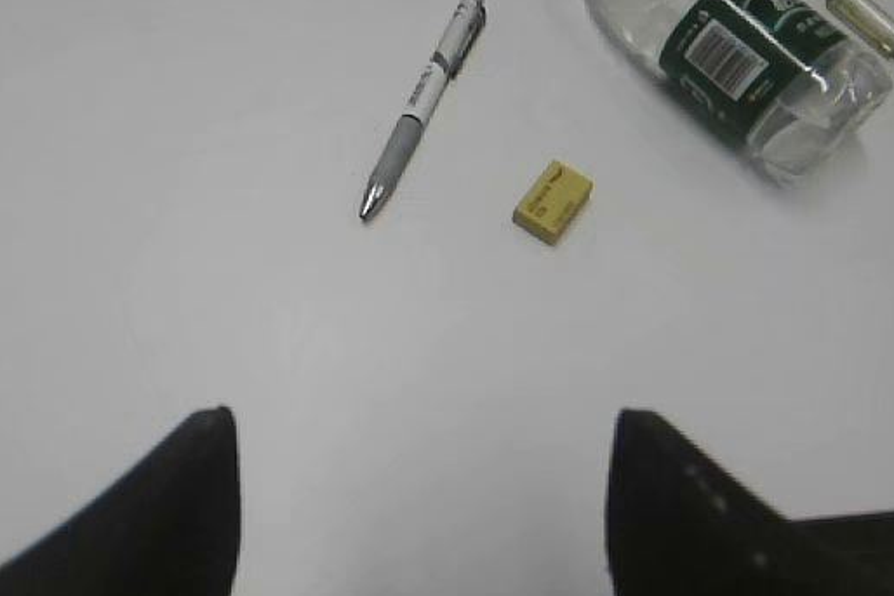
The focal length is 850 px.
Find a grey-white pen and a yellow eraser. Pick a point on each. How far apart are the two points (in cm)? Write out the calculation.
Grey-white pen: pixel (426, 98), depth ≈ 39.6 cm
Yellow eraser: pixel (553, 200), depth ≈ 37.0 cm
Difference across the image ≈ 7.3 cm
Depth difference = 39.6 - 37.0 = 2.6 cm
Total distance = sqrt(difference across the image^2 + depth difference^2) = sqrt(7.3^2 + 2.6^2) = 7.7 cm
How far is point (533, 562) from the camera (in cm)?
31.1
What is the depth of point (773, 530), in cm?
8.6
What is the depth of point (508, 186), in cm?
38.5
